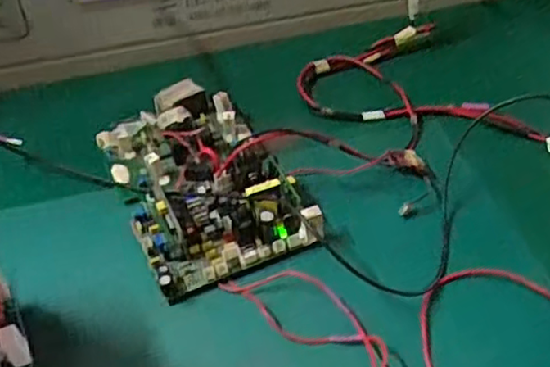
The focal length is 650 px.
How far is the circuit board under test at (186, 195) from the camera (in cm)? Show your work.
Edges: (165, 87), (251, 269)
Real span ≈ 15.9 cm
Span in pixels = √((251 - 165)² + (269 - 87)²) = 201 px
Depth = focal length × real span / span in pixels = 650 × 15.9 / 201 = 51.4 cm
